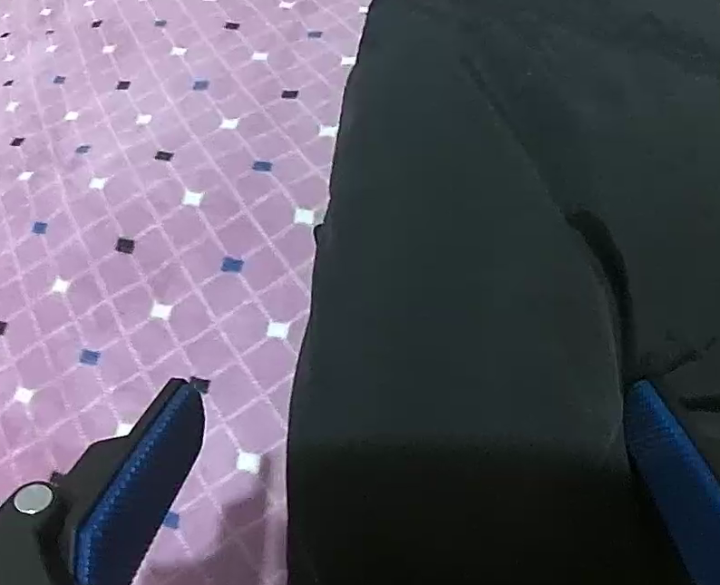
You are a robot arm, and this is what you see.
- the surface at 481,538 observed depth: 3.4 inches
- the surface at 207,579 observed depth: 5.2 inches
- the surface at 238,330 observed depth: 6.5 inches
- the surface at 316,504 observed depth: 3.6 inches
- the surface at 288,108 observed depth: 8.3 inches
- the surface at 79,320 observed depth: 6.8 inches
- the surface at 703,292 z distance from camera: 4.8 inches
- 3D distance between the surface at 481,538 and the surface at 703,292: 3.4 inches
